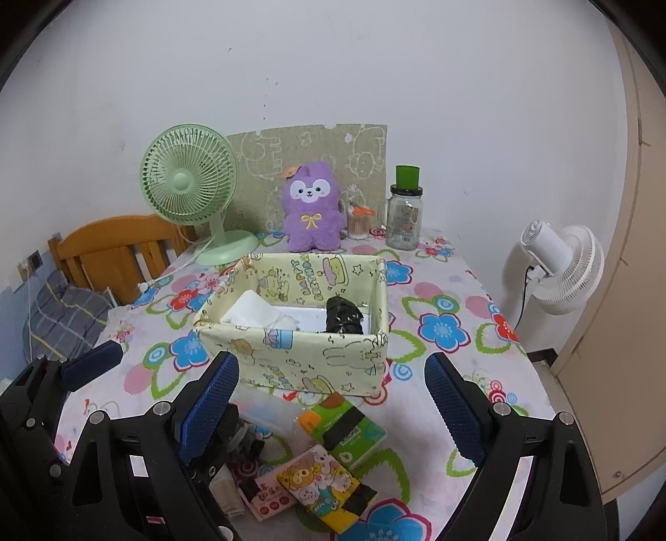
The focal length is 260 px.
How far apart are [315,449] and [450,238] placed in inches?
26.28

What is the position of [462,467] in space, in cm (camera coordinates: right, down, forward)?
(12.7, 17.7, 17.8)

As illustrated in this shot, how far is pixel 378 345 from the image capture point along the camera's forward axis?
0.689 ft

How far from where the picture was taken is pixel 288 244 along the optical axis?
570mm

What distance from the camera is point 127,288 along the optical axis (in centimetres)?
77.7

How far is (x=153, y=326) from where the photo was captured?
0.367m

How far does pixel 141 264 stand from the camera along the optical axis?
29.12 inches

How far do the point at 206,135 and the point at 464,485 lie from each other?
61.7 cm

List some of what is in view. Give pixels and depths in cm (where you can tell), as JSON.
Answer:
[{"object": "purple plush toy", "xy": [312, 208], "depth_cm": 53.4}, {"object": "white fan", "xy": [562, 266]}, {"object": "pale yellow fabric box", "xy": [291, 358], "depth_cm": 23.1}, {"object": "cartoon tissue pack", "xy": [319, 487], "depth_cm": 15.7}, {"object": "green tissue pack", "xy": [344, 433], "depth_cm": 20.5}, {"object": "white cloth", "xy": [258, 312], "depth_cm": 30.0}]

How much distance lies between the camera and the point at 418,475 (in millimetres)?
181

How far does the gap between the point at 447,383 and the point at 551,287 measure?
70.9 cm

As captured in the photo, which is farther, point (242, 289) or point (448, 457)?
point (242, 289)

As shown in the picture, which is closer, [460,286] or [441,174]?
[460,286]

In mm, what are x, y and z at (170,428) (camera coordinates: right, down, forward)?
(-51, 46, 61)

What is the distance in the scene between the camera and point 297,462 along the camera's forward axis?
174 millimetres

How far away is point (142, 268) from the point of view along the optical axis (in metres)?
0.748

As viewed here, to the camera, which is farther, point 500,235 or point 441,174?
point 500,235

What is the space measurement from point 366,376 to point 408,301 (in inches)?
7.86
